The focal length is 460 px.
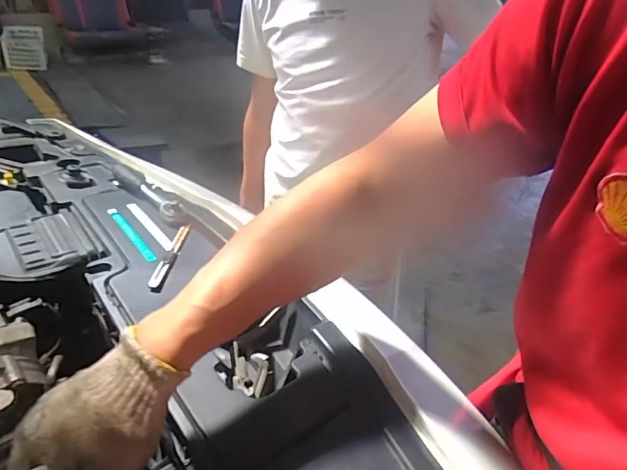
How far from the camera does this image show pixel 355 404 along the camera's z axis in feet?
1.464

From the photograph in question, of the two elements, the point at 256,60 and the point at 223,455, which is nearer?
the point at 223,455

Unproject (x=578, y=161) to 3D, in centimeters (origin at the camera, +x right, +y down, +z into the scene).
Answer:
(15.1, -4.2, 26.5)

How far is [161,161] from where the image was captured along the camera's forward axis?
2647mm

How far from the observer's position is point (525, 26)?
0.267 m

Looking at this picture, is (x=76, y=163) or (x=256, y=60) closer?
(x=76, y=163)

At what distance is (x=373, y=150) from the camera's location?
0.411 meters

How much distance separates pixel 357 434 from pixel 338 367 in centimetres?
7.4

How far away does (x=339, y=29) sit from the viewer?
2.528 feet

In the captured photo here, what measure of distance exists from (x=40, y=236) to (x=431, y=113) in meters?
0.522

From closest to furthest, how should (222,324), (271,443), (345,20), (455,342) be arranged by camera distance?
(222,324) → (271,443) → (345,20) → (455,342)

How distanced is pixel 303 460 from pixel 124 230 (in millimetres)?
392

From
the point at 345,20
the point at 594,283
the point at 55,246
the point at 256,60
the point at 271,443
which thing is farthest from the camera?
the point at 256,60

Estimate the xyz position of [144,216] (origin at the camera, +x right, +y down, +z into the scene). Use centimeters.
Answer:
(-24.4, -2.7, 67.0)

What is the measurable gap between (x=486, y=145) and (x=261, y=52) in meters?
0.691

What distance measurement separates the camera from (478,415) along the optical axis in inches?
21.21

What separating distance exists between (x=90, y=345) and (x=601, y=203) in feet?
2.669

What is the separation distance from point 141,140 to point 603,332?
2.757 metres

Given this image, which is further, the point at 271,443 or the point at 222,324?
the point at 271,443

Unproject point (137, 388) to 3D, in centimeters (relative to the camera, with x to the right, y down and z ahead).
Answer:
(-12.2, 10.7, 32.3)

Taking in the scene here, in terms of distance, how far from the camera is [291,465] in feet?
1.302

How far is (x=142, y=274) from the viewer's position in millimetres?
569

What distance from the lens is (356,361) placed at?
19.22 inches
